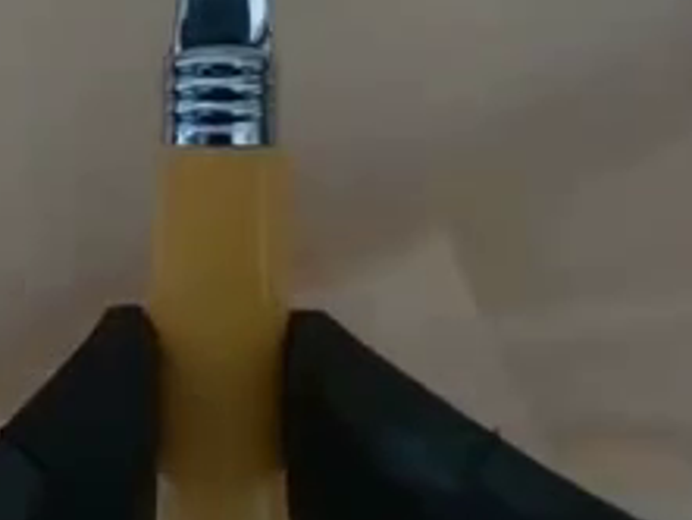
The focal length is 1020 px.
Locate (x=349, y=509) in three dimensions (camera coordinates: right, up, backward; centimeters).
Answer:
(0.0, -1.9, -7.9)

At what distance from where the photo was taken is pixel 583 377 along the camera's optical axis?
0.150 m

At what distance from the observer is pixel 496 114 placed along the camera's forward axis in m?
0.145

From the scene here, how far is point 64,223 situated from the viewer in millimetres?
136

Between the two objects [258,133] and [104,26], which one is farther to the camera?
[104,26]

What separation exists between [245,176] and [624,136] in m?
0.070

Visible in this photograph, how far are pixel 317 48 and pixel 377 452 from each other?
0.254 ft

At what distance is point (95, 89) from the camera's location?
13.5 centimetres

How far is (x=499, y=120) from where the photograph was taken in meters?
0.145

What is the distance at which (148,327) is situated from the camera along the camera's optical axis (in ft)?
0.319

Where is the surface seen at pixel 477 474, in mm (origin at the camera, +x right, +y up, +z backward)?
(8, -15, -74)

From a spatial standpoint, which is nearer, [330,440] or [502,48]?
[330,440]

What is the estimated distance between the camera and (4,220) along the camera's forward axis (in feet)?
0.441

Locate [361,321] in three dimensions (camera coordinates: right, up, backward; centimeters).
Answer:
(0.1, -0.8, -14.4)

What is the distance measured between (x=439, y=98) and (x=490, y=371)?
0.038 meters

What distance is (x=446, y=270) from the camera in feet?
0.478

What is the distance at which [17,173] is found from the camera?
0.440ft

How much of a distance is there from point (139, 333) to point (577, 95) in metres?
0.078

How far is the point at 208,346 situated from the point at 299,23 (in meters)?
0.060

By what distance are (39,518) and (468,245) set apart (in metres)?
0.093
